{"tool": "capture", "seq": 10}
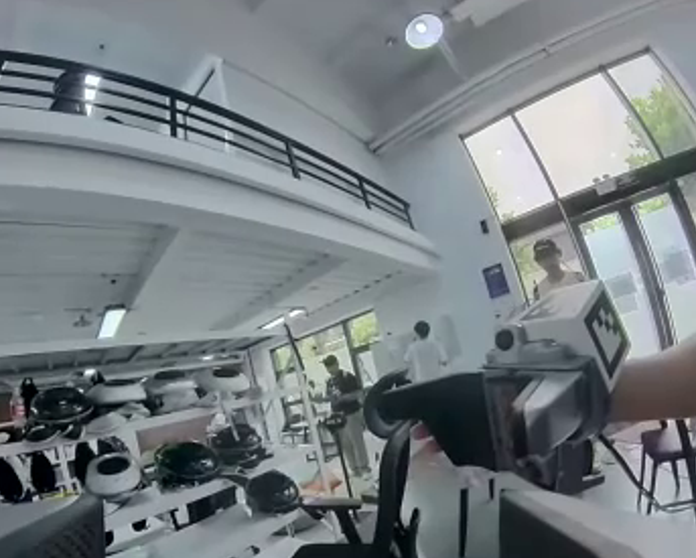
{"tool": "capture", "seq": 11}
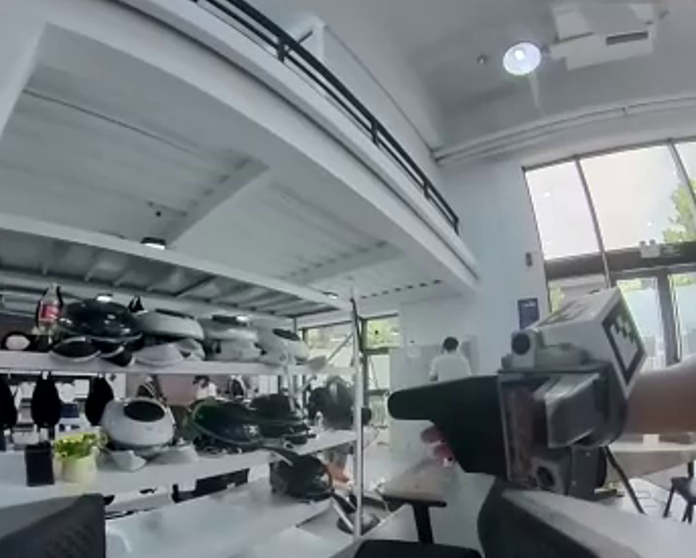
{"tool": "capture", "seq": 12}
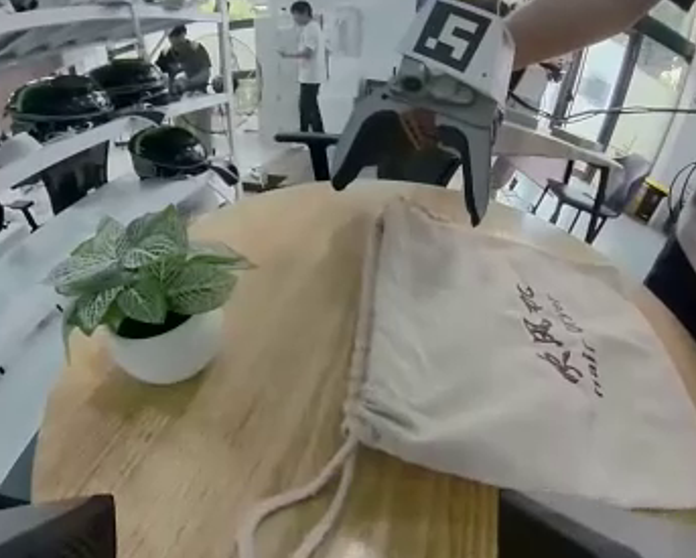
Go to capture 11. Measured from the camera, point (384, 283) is 5.1 meters away.
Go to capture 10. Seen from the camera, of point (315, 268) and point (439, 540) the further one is point (315, 268).
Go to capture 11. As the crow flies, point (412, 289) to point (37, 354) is 5.1 meters.
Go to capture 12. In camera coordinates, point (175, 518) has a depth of 0.1 meters.
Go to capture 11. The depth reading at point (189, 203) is 2.5 meters.
